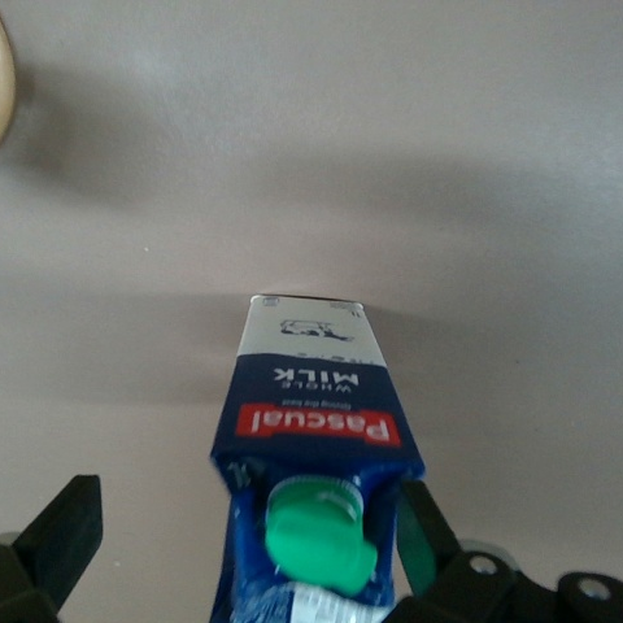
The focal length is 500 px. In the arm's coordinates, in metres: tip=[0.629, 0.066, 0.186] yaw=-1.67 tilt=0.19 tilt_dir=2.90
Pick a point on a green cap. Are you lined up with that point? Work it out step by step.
Green cap: pixel (317, 544)
Going straight down, the gripper lands at: (251, 500)
Gap right in the picture ~ 0.021 m
Gap up in the picture ~ -0.007 m
Picture right, in the arm's axes = (cos(yaw), sin(yaw)) = (cos(-1.67), sin(-1.67)) = (-0.099, -0.995)
Picture up, in the arm's axes = (-sin(yaw), cos(yaw)) = (0.995, -0.099)
Move = gap right * picture right + gap up * picture up = 0.021 * (-0.099, -0.995) + (-0.007) * (0.995, -0.099) = (-0.009, -0.020) m
Target = tip + move = (0.629, 0.066) + (-0.009, -0.020) = (0.620, 0.046) m
Distance to move = sqrt((-0.009)**2 + (-0.020)**2) = 0.022 m
Lined up (within 0.02 m)? 0.022 >= 0.02, so no
